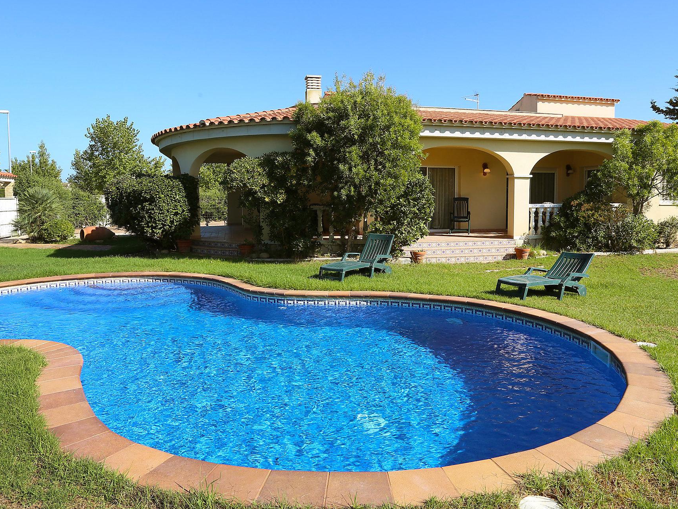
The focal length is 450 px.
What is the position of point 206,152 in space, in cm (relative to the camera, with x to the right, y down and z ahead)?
(-455, -351, 1528)

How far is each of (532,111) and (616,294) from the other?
13135mm

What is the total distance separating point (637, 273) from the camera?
11.5 m

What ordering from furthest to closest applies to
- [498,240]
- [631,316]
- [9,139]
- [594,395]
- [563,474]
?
[9,139] > [498,240] > [631,316] > [594,395] > [563,474]

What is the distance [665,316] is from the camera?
7.26m

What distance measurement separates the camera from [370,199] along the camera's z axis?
12266 millimetres

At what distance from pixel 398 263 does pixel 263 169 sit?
187 inches

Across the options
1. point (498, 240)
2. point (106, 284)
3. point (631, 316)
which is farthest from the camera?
point (498, 240)

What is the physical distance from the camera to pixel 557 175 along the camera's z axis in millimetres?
18742

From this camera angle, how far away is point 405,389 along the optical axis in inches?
215

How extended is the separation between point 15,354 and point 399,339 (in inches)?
208

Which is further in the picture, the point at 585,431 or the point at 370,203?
the point at 370,203

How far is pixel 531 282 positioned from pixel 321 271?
491 centimetres

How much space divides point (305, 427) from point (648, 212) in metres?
16.2

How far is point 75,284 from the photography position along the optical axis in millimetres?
11572

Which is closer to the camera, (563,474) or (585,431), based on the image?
(563,474)

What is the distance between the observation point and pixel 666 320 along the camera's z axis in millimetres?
7012

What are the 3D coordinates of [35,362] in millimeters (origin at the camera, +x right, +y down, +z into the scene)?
(-3632, 1288, 5442)

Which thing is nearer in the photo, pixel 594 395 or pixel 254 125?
pixel 594 395

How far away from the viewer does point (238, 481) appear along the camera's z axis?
300 centimetres

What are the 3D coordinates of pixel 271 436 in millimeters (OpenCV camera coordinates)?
(-653, 1756, 4404)

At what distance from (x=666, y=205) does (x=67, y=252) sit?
21711 millimetres

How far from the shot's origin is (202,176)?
37.4 m
